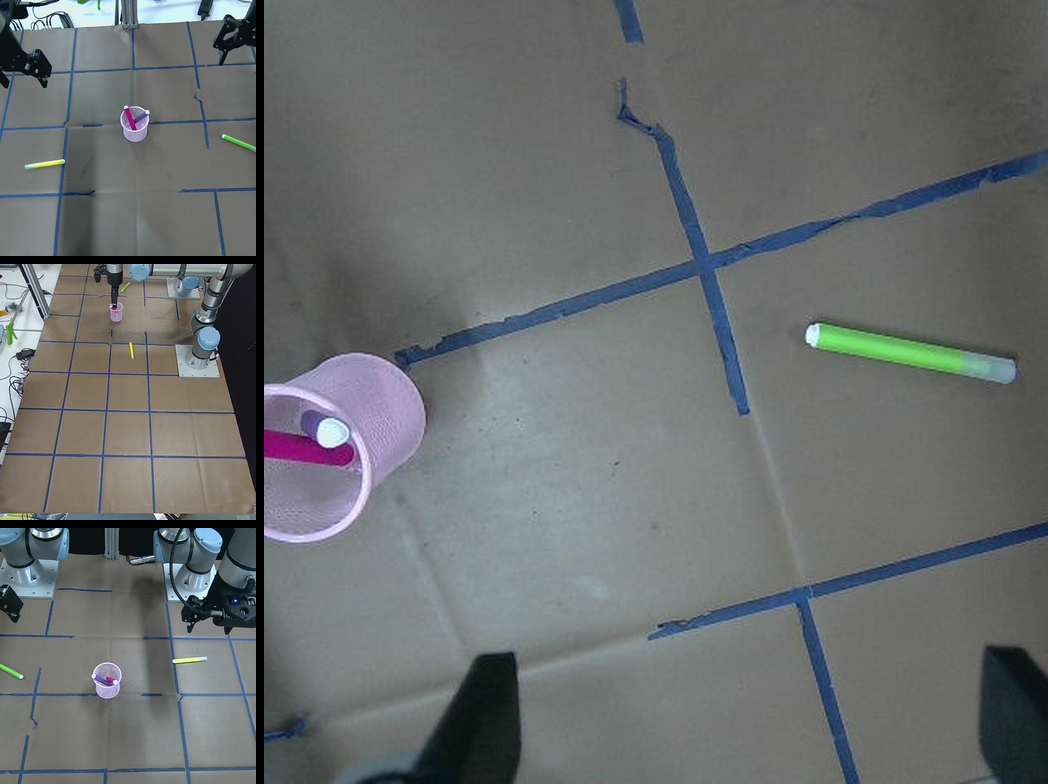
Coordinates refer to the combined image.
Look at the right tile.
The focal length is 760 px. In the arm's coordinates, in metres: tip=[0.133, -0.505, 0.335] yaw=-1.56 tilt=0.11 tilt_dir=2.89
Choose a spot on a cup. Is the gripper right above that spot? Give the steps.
Cup: pixel (302, 481)
Where the gripper would land: (723, 378)
Offset right in the picture ≈ -0.259 m
Offset up in the picture ≈ -0.053 m
Picture right, in the arm's axes = (cos(yaw), sin(yaw)) = (cos(-1.56), sin(-1.56)) = (0.011, -1.000)
Picture up, in the arm's axes = (-sin(yaw), cos(yaw)) = (1.000, 0.011)
Move = offset right × picture right + offset up × picture up = -0.259 × (0.011, -1.000) + (-0.053) × (1.000, 0.011) = (-0.056, 0.258) m
New position = tip + move = (0.133, -0.505) + (-0.056, 0.258) = (0.077, -0.247) m
Length of the move = √((-0.056)² + 0.258²) = 0.264 m
Lined up (within 0.02 m)? 0.264 ≥ 0.02, so no
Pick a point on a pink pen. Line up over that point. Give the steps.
Pink pen: pixel (269, 446)
Where the gripper would land: (723, 378)
Offset right in the picture ≈ -0.249 m
Offset up in the picture ≈ -0.019 m
Picture right, in the arm's axes = (cos(yaw), sin(yaw)) = (cos(-1.56), sin(-1.56)) = (0.011, -1.000)
Picture up, in the arm's axes = (-sin(yaw), cos(yaw)) = (1.000, 0.011)
Move = offset right × picture right + offset up × picture up = -0.249 × (0.011, -1.000) + (-0.019) × (1.000, 0.011) = (-0.022, 0.249) m
New position = tip + move = (0.133, -0.505) + (-0.022, 0.249) = (0.111, -0.256) m
Length of the move = √((-0.022)² + 0.249²) = 0.250 m
Lined up before the move (within 0.02 m)? 0.250 ≥ 0.02, so no
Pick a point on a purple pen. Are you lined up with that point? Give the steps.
Purple pen: pixel (328, 428)
Where the gripper would land: (723, 378)
Offset right in the picture ≈ -0.202 m
Offset up in the picture ≈ -0.003 m
Picture right, in the arm's axes = (cos(yaw), sin(yaw)) = (cos(-1.56), sin(-1.56)) = (0.011, -1.000)
Picture up, in the arm's axes = (-sin(yaw), cos(yaw)) = (1.000, 0.011)
Move = offset right × picture right + offset up × picture up = -0.202 × (0.011, -1.000) + (-0.003) × (1.000, 0.011) = (-0.005, 0.202) m
New position = tip + move = (0.133, -0.505) + (-0.005, 0.202) = (0.128, -0.303) m
Length of the move = √((-0.005)² + 0.202²) = 0.202 m
Lined up (within 0.02 m)? 0.202 ≥ 0.02, so no
